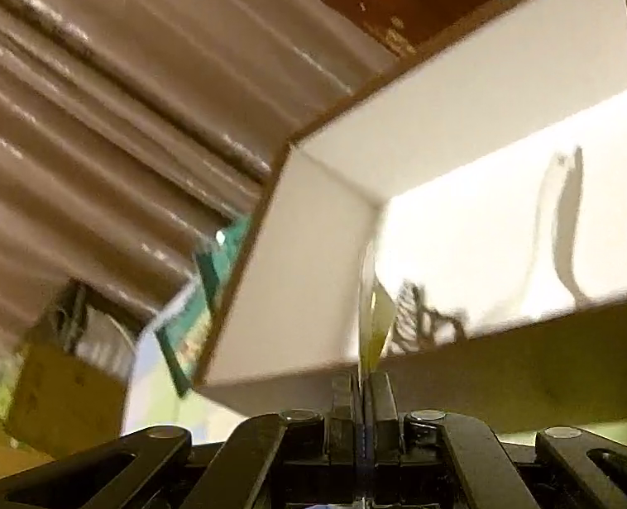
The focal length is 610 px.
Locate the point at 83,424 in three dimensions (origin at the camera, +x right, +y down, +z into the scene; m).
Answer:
(-0.567, 0.417, 1.420)

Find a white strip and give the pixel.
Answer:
(548, 206)

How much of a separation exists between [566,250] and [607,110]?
0.120 metres

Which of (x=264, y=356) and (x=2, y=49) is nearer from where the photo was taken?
(x=264, y=356)

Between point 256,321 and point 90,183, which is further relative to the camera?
point 90,183

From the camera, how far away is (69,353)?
1.596 metres

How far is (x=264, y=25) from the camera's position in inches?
58.50

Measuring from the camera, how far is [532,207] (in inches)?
16.54

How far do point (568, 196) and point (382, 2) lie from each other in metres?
0.248

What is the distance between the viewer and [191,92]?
5.105ft

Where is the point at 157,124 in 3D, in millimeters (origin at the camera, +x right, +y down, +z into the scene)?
(-404, -332, 1545)

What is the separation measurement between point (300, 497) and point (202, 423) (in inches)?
22.66

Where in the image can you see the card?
(370,319)

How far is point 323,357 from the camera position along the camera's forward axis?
1.671 feet

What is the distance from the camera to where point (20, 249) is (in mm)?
1801

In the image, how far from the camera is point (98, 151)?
1.601 m

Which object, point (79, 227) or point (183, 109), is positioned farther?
point (79, 227)

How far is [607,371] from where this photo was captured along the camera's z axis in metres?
0.235

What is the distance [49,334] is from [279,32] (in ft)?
3.402
